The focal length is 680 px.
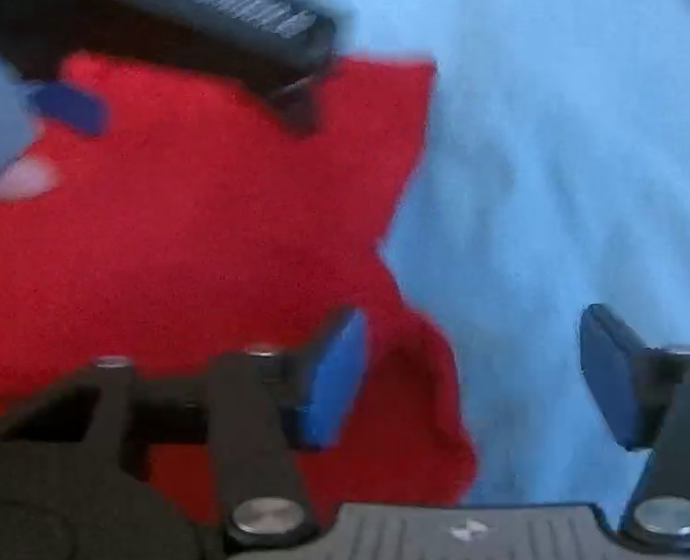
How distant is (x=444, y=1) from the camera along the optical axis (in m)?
0.279

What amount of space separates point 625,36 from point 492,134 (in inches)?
2.96

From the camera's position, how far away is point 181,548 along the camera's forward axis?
5.9 centimetres

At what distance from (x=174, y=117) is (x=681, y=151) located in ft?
0.617

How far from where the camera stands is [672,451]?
0.220 feet

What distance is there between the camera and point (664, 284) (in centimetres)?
15.8

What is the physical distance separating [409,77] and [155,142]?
101 millimetres

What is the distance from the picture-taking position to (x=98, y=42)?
0.129 meters

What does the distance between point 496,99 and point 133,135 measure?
0.466 feet

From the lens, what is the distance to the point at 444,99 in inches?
9.08

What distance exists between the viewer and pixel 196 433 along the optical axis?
0.091 m

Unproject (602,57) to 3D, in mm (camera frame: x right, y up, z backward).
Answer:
(91, 79, -223)

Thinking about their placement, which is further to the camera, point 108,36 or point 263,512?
point 108,36

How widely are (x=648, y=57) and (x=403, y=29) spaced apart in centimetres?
10.4

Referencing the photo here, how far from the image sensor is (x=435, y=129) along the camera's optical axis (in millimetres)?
222

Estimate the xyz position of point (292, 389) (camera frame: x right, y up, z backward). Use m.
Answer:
(-0.008, -0.015, -0.095)

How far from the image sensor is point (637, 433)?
8.9 centimetres

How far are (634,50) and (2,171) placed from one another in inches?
8.20

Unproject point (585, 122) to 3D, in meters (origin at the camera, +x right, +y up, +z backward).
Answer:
(0.075, 0.049, -0.202)
